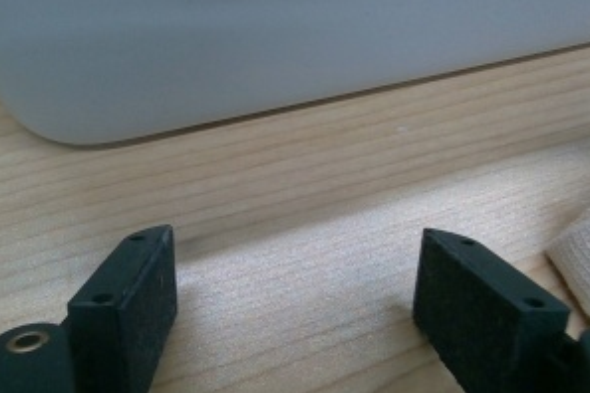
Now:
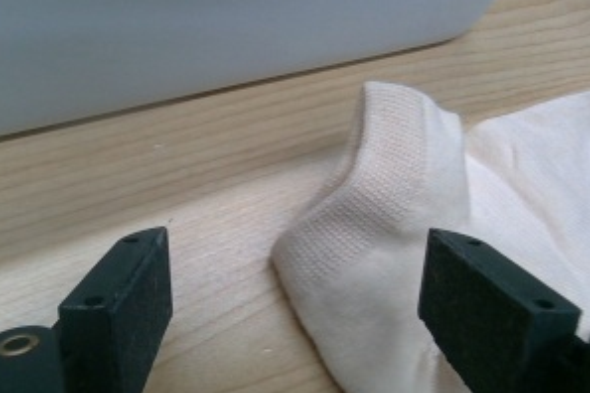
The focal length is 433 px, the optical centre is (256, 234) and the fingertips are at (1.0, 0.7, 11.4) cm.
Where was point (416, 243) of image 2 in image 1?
out of view
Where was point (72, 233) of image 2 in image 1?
[329, 213]
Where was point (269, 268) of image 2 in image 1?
[542, 267]
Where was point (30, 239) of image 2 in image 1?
[289, 216]
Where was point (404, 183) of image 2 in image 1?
out of view
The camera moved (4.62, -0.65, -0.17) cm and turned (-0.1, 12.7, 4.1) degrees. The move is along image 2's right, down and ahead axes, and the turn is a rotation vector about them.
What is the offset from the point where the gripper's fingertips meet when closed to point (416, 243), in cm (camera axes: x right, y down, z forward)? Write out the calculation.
In image 1: out of view, so can't triangulate
Estimated depth ~ 12.6 cm
Right of the camera = (x - centre x) * depth / focal length = (416 - 256) * 12.6 / 433 = 4.7 cm
Down from the camera = (y - centre y) * depth / focal length = (243 - 234) * 12.6 / 433 = 0.3 cm
From the fingertips = (right, down, depth) - fingertips = (4.7, 0.3, 12.6) - (1.0, 0.7, 11.4) = (3.7, -0.4, 1.2) cm
Between the fingers? maybe
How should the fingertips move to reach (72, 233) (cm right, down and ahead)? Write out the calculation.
In image 1: (329, 213)
Lens distortion: small
Without the rotation = (329, 213) rotated by (0.1, -12.7, -4.1) degrees = (231, 211)
Parallax in x = 231 - 72 = 159 px
Pixels from centre = 231 - 256 = -25 px
Depth = (focal length * move right - pixels from centre * move ahead) / parallax = (433 * 4.62 - (-25) * (-0.17)) / 159 = (2000.46 - 4.25) / 159 = 1996.21 / 159 = 12.6 cm
Right of the camera = (x - centre x) * depth / focal length = (72 - 256) * 12.6 / 433 = -5.4 cm
Down from the camera = (y - centre y) * depth / focal length = (233 - 234) * 12.6 / 433 = 0.0 cm
From the fingertips = (right, down, depth) - fingertips = (-5.4, 0.0, 12.6) - (1.0, 0.7, 11.4) = (-6.4, -0.7, 1.2) cm
Between the fingers? no
